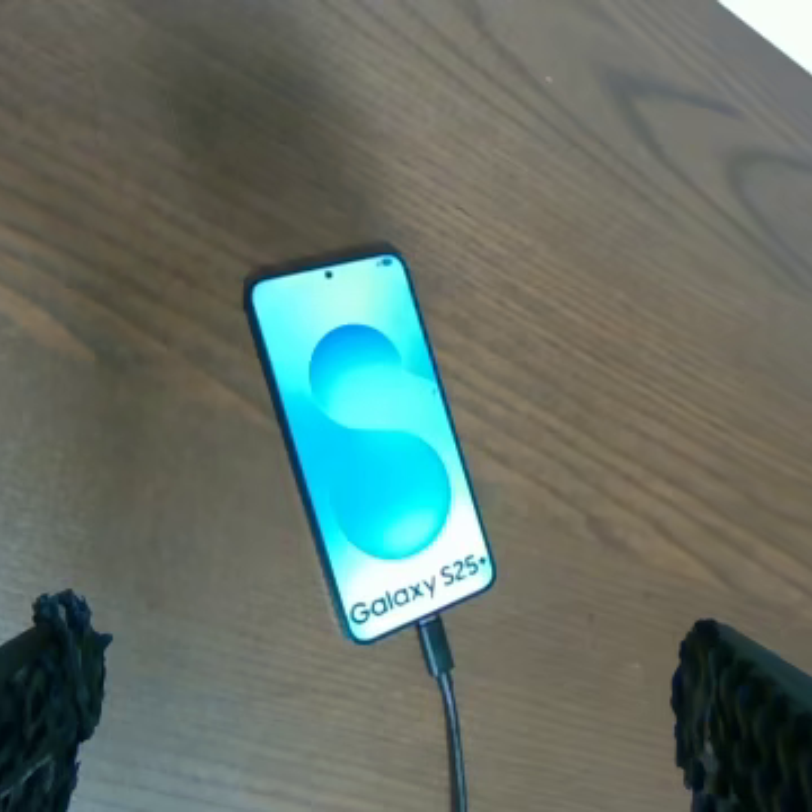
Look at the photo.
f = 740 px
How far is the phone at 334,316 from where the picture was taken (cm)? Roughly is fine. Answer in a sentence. The phone at 334,316 is at a depth of 31 centimetres.
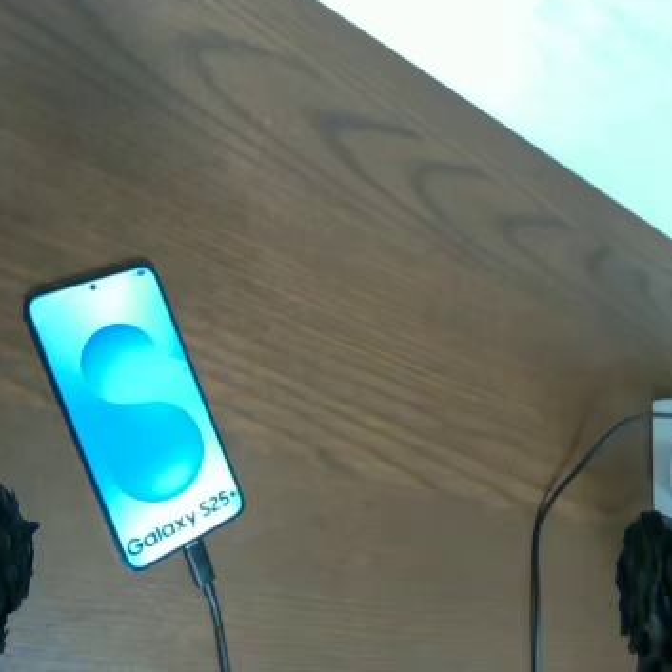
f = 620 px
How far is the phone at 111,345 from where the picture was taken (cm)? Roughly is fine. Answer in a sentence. The phone at 111,345 is at a depth of 34 centimetres.
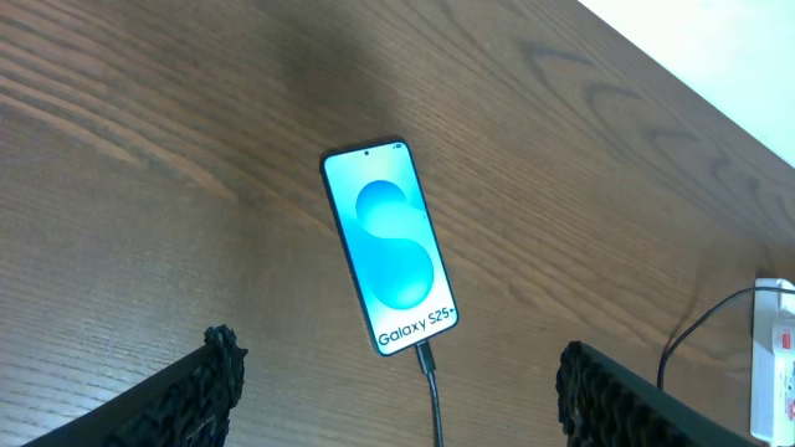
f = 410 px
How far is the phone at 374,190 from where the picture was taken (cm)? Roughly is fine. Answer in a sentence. The phone at 374,190 is at a depth of 31 centimetres.
